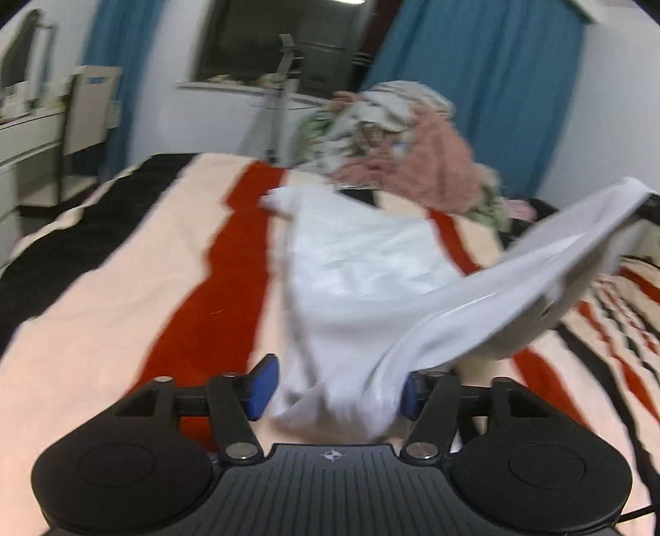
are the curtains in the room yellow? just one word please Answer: no
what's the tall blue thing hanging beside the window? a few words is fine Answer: a blue curtain
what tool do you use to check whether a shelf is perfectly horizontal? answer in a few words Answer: a spirit level
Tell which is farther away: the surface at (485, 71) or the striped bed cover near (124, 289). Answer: the surface at (485, 71)
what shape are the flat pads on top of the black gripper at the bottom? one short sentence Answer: they're round, like discs.
